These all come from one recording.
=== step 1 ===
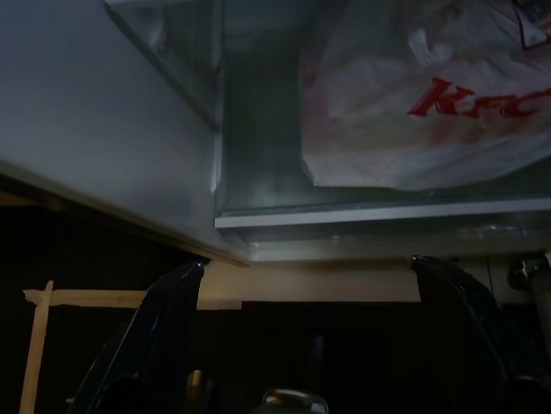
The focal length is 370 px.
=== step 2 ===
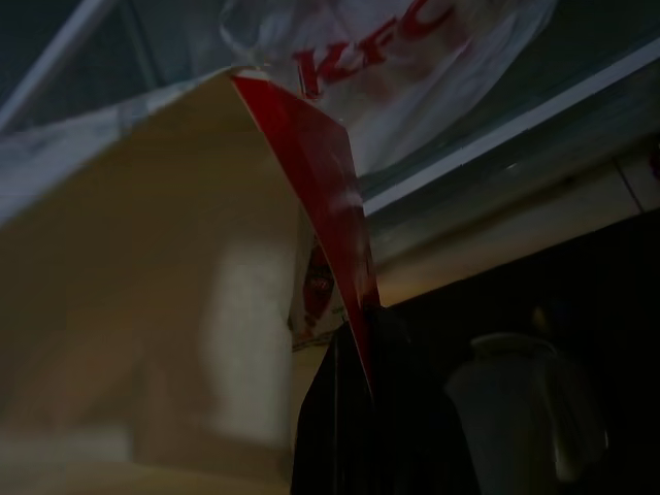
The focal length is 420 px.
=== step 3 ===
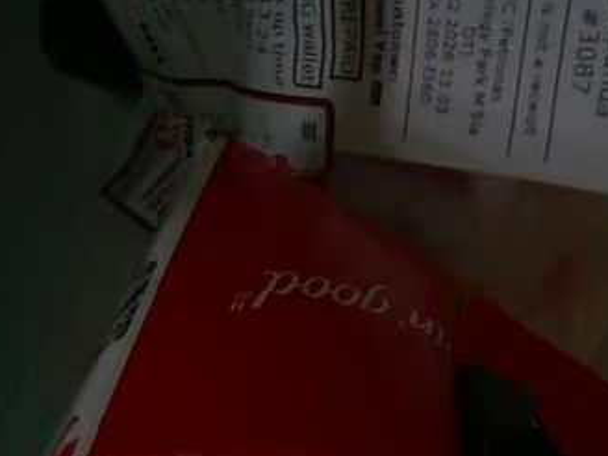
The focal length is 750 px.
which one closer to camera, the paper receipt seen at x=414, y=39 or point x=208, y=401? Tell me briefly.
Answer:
Point x=208, y=401 is nearer the lens.
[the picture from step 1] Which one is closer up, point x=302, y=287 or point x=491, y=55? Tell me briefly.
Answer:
It looks like point x=491, y=55 is nearer.
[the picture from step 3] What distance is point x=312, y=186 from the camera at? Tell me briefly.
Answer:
Maybe 132 mm.
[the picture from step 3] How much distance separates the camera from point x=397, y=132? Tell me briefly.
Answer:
Depth: 133 mm.
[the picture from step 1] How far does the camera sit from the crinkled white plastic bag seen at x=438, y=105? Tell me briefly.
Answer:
About 273 mm.
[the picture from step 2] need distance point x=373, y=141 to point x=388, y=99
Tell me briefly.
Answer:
About 35 mm apart.
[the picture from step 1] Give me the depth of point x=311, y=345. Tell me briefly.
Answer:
Depth: 582 mm.
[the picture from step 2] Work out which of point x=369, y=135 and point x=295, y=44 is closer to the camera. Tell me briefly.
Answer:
Point x=295, y=44 is closest.
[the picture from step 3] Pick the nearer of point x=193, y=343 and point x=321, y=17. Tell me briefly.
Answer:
I'd say point x=193, y=343.
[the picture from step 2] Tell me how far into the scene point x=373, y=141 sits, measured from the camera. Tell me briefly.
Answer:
That's 309 mm.
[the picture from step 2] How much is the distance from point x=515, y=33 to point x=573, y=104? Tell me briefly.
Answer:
Close to 59 mm.
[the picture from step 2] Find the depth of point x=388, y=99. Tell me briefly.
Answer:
That's 283 mm.
